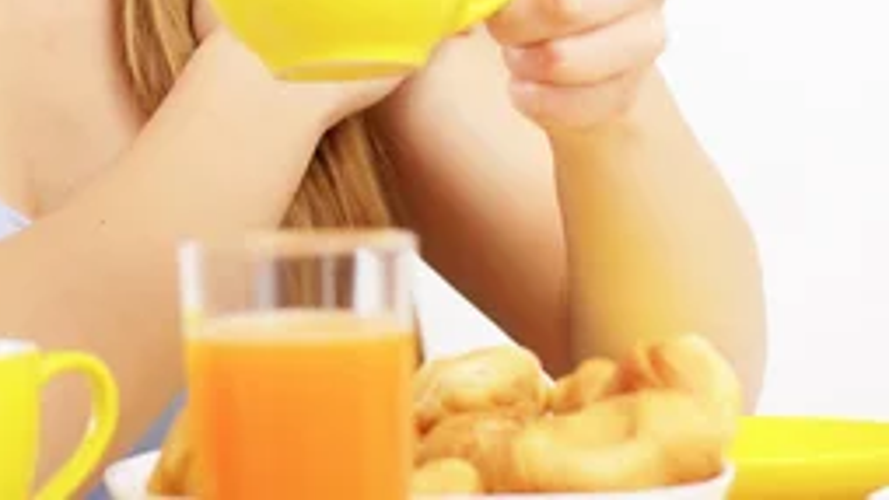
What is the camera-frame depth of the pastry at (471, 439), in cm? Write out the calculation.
Edges: (420, 436), (507, 453)
Physical size across the view ≈ 2.0 cm
Size in pixels = √((507 - 420)² + (453 - 436)²) = 89 px
Focal length ≈ 4760 px
Depth = focal length · physical size / size in pixels = 4760 · 2.0 / 89 = 107.0 cm
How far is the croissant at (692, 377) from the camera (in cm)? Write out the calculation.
Edges: (623, 362), (745, 406)
Physical size across the view ≈ 2.9 cm
Size in pixels = √((745 - 623)² + (406 - 362)²) = 130 px
Depth = focal length · physical size / size in pixels = 4760 · 2.9 / 130 = 106.2 cm
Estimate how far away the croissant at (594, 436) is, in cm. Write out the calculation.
Edges: (502, 456), (733, 430)
Physical size across the view ≈ 5.1 cm
Size in pixels = √((733 - 502)² + (456 - 430)²) = 232 px
Depth = focal length · physical size / size in pixels = 4760 · 5.1 / 232 = 104.6 cm
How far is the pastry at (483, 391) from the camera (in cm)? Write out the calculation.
Edges: (413, 404), (553, 383)
Physical size across the view ≈ 3.2 cm
Size in pixels = √((553 - 413)² + (404 - 383)²) = 142 px
Depth = focal length · physical size / size in pixels = 4760 · 3.2 / 142 = 107.3 cm
